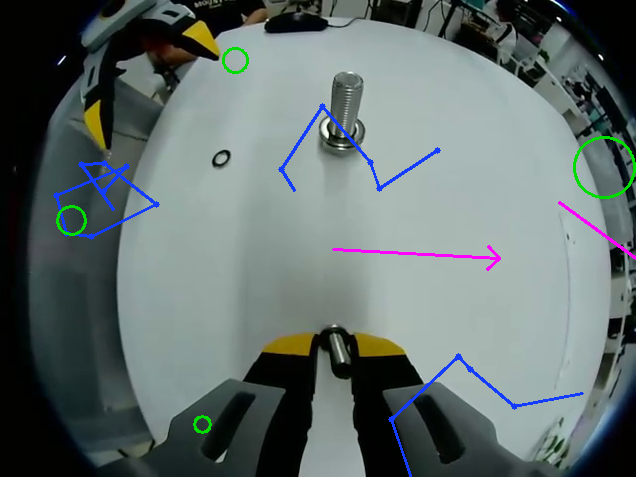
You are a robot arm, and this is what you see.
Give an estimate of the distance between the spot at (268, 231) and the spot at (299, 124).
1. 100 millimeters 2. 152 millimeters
1.
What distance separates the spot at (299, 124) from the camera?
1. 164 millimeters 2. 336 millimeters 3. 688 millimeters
1.
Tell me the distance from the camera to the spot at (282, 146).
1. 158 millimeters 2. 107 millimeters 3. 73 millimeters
1.
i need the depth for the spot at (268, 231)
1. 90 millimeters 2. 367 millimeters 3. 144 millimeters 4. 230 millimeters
3.
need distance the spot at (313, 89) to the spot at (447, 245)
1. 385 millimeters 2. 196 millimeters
2.
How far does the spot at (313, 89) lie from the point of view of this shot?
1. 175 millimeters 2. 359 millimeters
1.
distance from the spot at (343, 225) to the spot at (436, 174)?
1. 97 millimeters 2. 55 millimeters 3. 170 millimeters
1.
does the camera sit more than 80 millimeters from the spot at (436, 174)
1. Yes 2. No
1.
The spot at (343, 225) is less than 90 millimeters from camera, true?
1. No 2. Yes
1.
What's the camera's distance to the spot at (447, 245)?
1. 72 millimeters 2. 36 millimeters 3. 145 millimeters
3.
